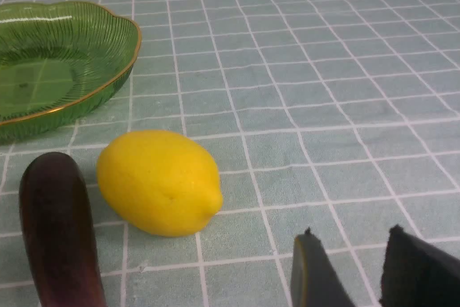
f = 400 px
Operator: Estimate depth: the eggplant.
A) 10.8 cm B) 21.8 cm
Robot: B)
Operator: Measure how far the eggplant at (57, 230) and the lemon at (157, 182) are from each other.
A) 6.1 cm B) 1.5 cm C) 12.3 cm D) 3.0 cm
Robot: A)
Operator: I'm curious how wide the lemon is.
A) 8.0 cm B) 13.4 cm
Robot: A)
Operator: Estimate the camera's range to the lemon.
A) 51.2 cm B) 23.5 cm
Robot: B)
